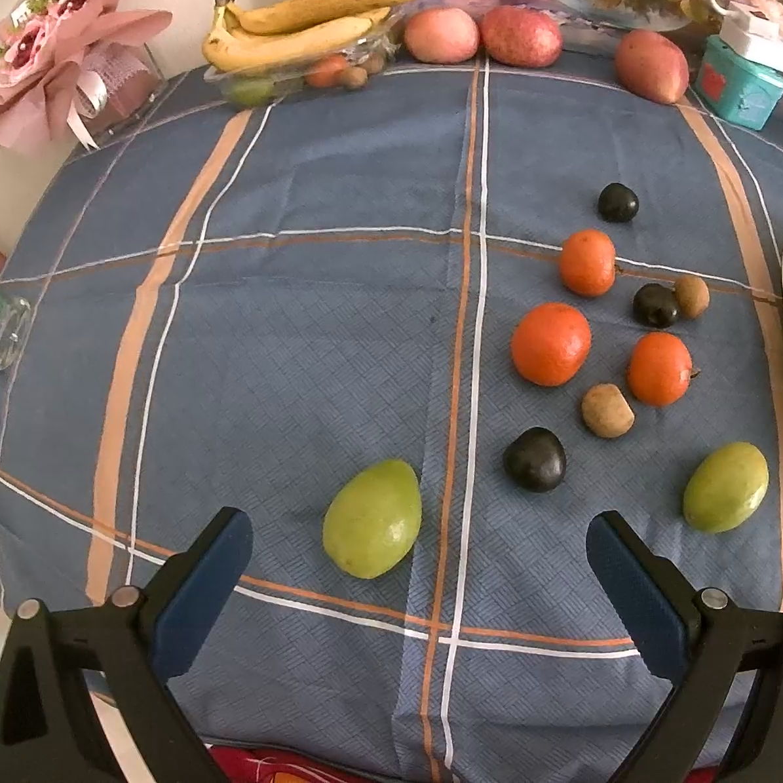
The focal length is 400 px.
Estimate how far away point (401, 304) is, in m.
0.208
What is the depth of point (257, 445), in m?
0.194
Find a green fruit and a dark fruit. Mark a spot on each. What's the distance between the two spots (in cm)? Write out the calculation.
Green fruit: pixel (370, 530), depth ≈ 14.7 cm
Dark fruit: pixel (534, 462), depth ≈ 16.1 cm
Gap in the image plane ≈ 7.1 cm
Depth gap = 16.1 − 14.7 = 1.4 cm
Straight-line distance = √(gap in the image plane² + depth gap²) = √(7.1² + 1.4²) = 7.2 cm
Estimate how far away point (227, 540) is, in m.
0.086
